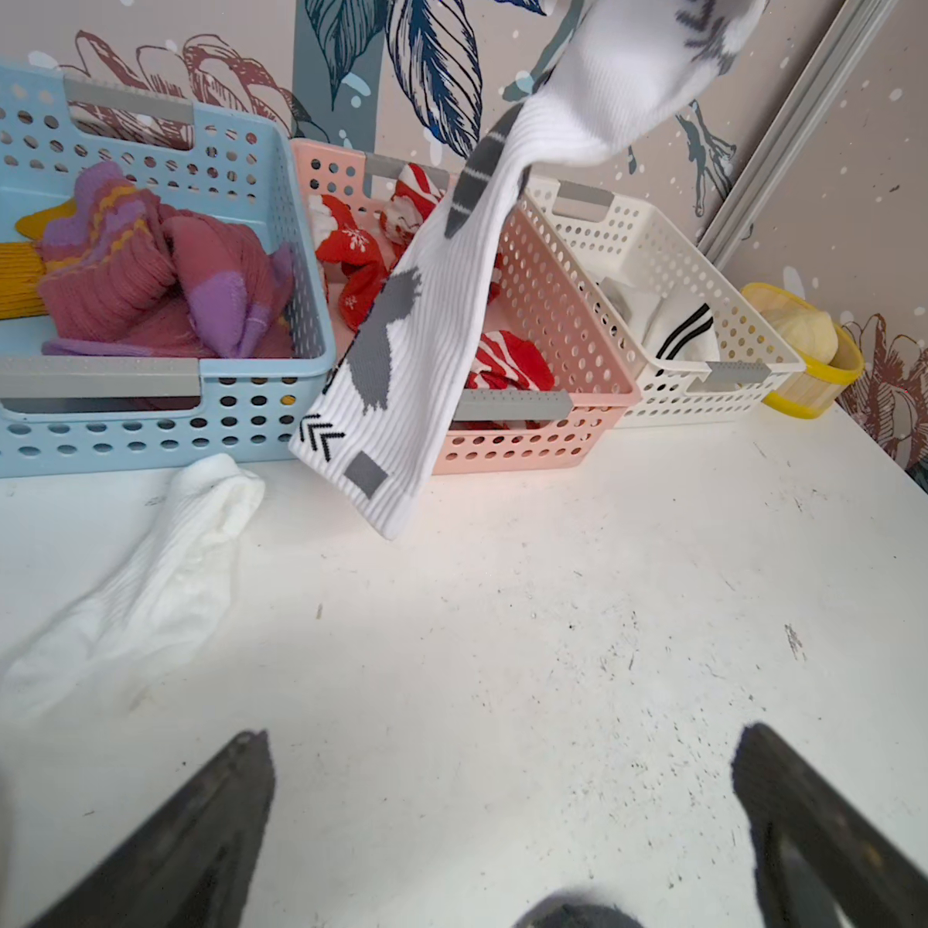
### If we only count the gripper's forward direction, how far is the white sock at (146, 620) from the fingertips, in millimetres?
113 mm

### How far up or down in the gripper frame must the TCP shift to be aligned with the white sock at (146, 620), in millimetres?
79 mm down

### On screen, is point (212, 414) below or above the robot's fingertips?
above

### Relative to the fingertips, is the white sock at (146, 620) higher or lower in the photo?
higher

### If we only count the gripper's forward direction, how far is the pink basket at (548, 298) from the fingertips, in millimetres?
408 mm

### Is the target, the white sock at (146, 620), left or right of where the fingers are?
left

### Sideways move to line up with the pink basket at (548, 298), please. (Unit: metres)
0.047 m right

